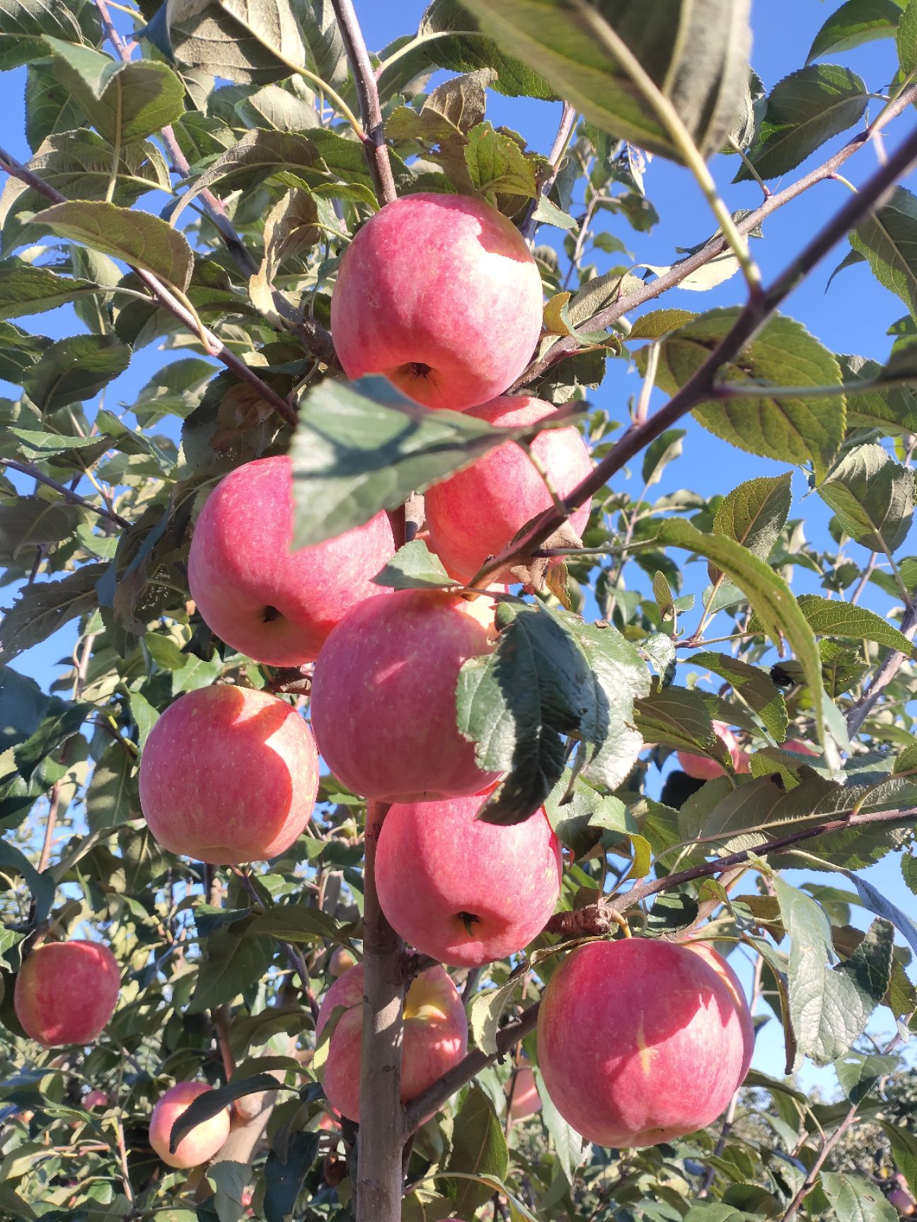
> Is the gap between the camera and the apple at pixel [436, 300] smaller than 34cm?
no
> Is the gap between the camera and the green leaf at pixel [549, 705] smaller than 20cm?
no
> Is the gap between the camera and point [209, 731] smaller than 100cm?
yes
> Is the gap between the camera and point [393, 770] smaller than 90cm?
yes
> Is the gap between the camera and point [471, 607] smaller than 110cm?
yes
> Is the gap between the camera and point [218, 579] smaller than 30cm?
no
